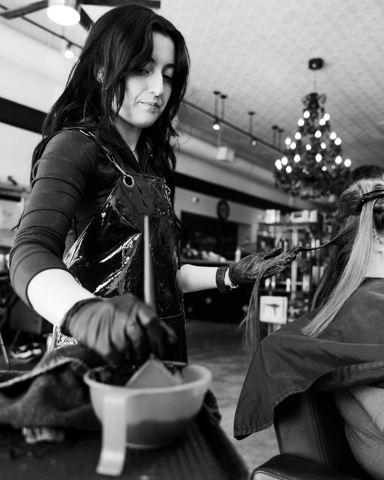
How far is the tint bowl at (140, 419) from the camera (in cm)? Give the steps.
Opposite edges: (83, 379), (212, 379)
True size ~ 13.3 cm
Size in pixels = 212 - 83 = 129 px
Focal length ~ 410 px
Depth = focal length * true size / size in pixels = 410 * 13.3 / 129 = 42.3 cm
